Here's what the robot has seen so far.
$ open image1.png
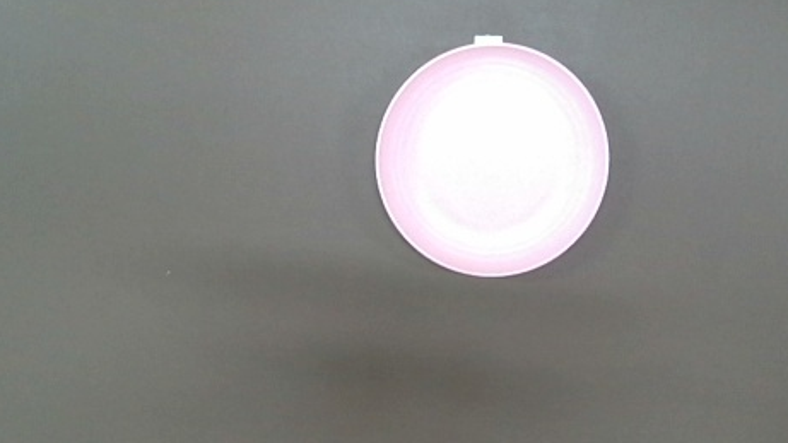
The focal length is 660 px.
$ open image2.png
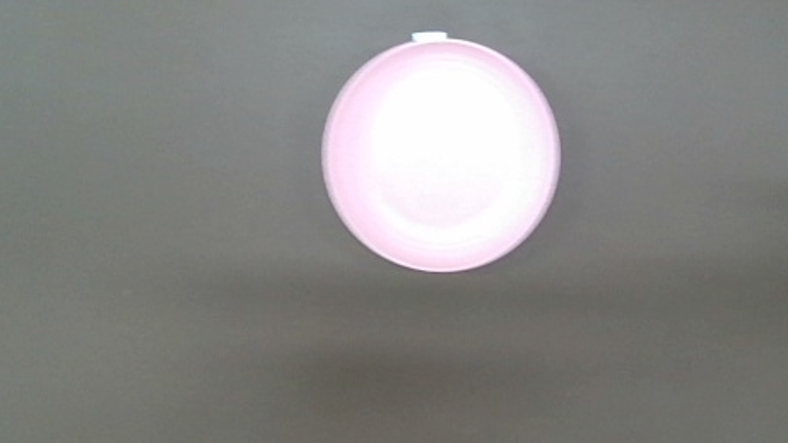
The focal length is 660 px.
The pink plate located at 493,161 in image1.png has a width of 7.9 in.
